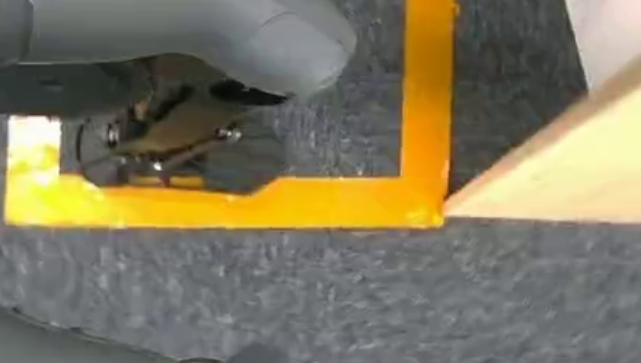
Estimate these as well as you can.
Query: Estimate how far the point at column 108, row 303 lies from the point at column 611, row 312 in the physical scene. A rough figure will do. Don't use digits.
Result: Sixty-one centimetres.
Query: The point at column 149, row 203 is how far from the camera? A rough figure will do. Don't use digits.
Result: Seventy-seven centimetres.
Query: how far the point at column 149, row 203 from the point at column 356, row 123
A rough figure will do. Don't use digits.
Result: Twenty-seven centimetres.
